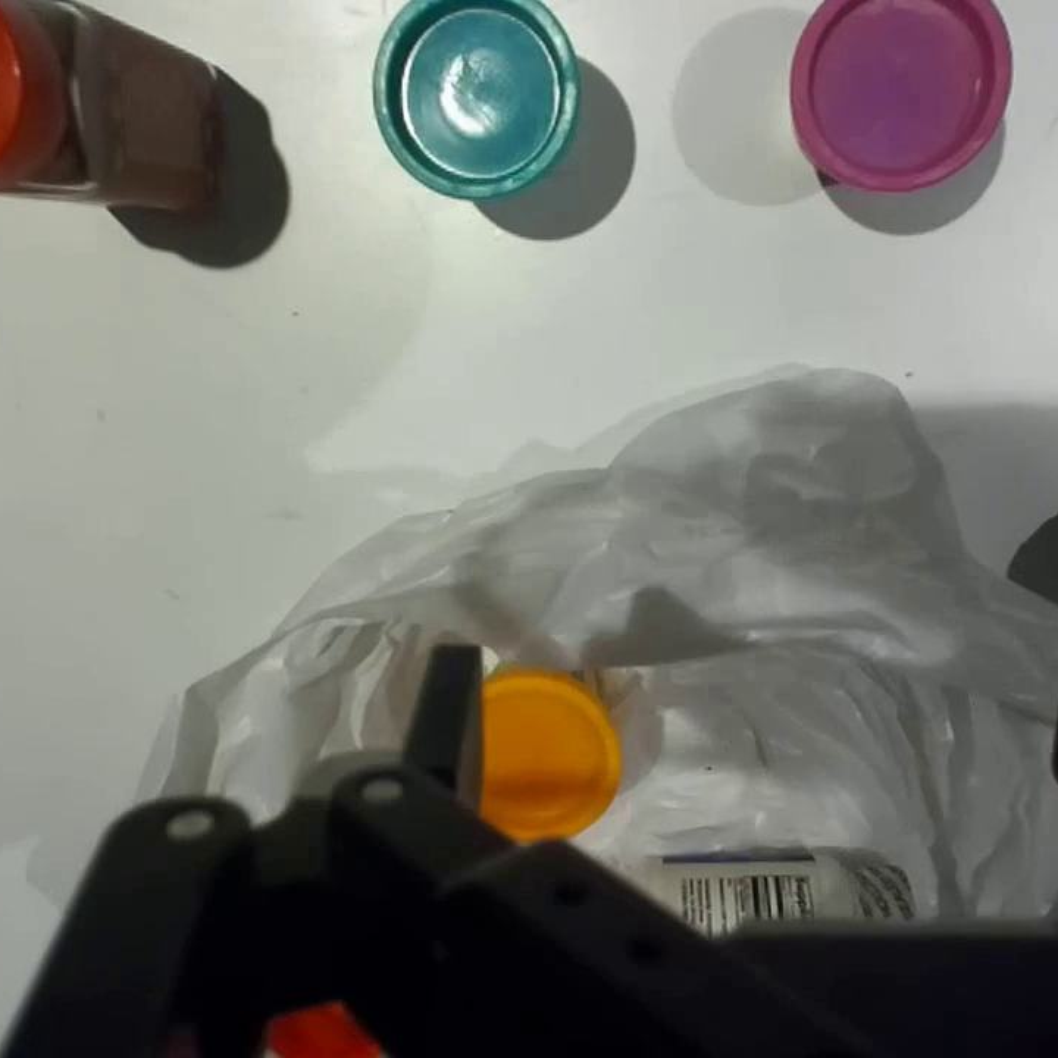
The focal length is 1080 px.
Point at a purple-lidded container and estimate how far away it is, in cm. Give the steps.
Location: (902, 60)
Edge pixels: (791, 96), (1007, 96)
Size in the image = 1007 − 791 = 216 px
True size ≈ 5.0 cm
Depth = focal length × true size ÷ size in the image = 1080 × 5.0 ÷ 216 = 25.0 cm
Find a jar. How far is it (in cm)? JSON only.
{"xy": [9, 97], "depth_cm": 21.7}
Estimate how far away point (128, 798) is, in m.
0.377
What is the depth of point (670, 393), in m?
0.327
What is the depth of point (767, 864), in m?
0.337
